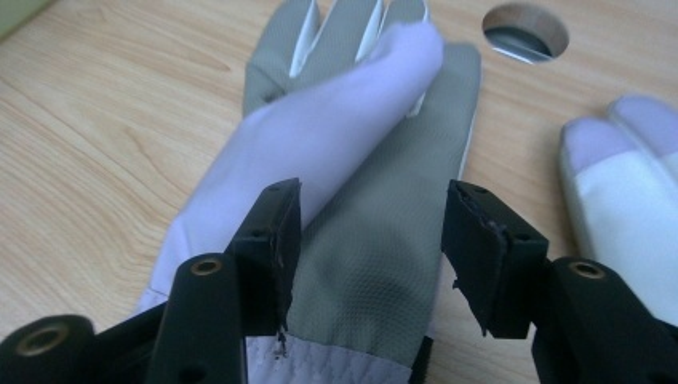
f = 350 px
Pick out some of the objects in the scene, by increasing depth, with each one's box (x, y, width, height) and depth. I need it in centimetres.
white and lavender glove: [139, 0, 341, 382], 12.7 cm
white and lavender glove: [561, 96, 117, 230], 13.2 cm

